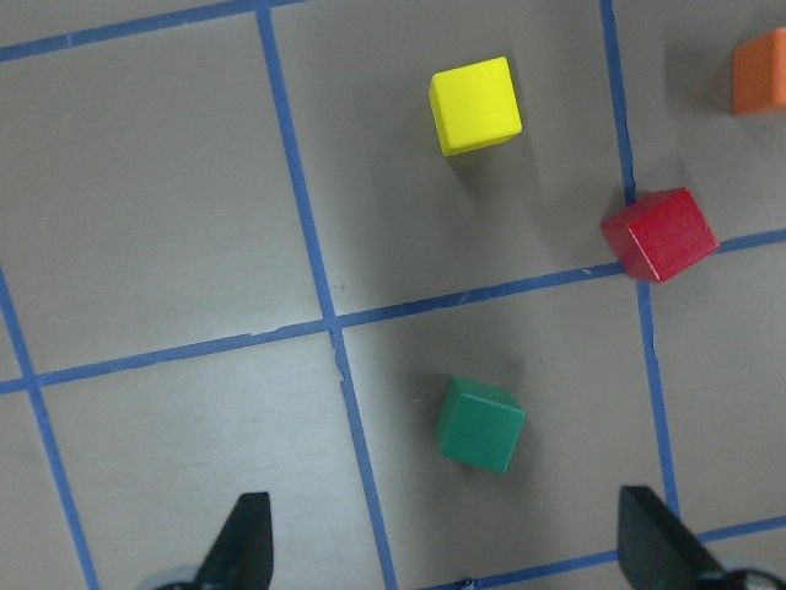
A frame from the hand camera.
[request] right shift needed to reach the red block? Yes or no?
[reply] yes
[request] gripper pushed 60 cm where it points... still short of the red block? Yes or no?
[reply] no
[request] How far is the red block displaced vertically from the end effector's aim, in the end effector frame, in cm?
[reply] up by 7.6
